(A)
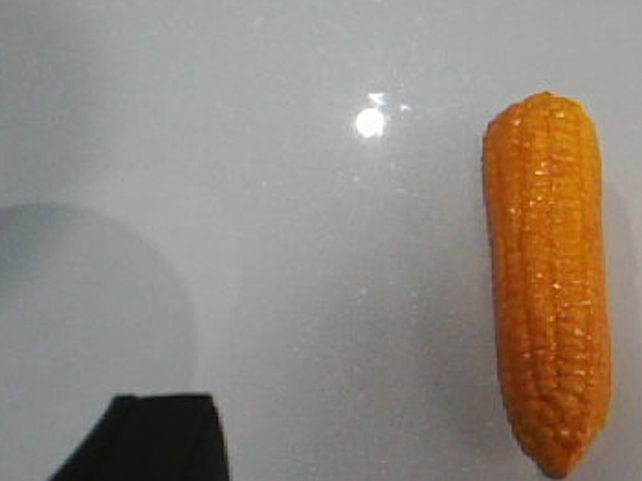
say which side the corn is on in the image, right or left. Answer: right
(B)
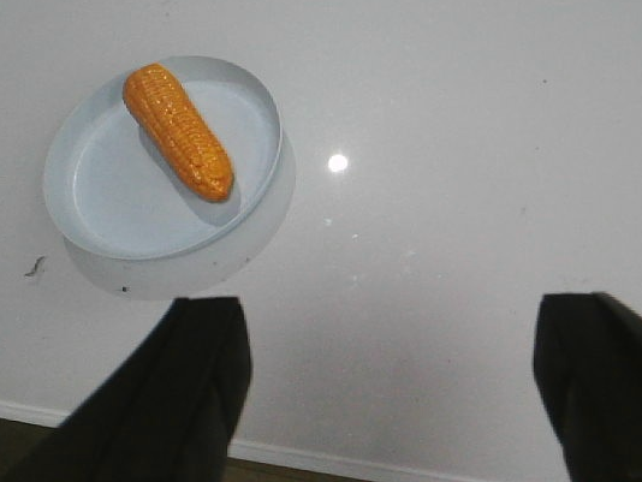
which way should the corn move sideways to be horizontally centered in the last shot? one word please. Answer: right
